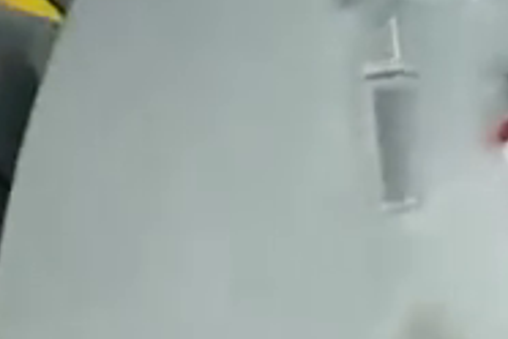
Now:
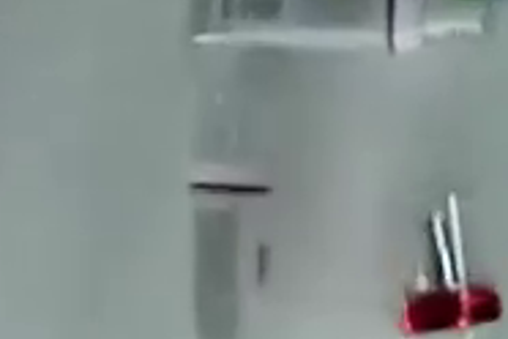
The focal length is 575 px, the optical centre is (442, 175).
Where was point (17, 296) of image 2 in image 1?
[205, 202]
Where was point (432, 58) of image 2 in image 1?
out of view
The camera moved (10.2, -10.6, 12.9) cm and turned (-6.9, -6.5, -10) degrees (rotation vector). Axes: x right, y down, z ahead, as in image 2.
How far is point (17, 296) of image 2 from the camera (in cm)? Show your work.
Match in image 1: (205, 202)
Lens distortion: too large to triangulate
Estimated depth ≈ 22.0 cm
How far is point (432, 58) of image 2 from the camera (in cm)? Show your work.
Match in image 1: out of view, so can't triangulate
Estimated depth ≈ 23.4 cm
